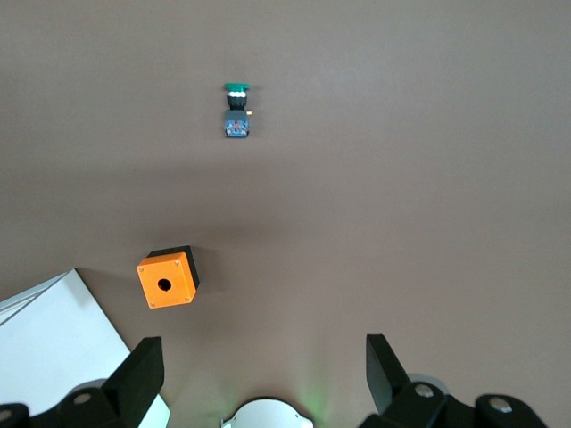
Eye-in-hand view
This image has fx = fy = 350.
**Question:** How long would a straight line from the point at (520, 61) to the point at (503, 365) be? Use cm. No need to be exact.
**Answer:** 56 centimeters.

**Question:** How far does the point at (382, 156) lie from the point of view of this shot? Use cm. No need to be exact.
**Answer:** 56 centimeters.

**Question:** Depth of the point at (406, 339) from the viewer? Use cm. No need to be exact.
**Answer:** 66 centimeters.

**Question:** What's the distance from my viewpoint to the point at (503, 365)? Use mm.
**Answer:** 681 millimeters.

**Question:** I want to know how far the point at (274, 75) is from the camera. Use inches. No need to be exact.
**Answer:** 21 inches.

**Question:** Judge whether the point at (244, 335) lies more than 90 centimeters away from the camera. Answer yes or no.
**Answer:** No.

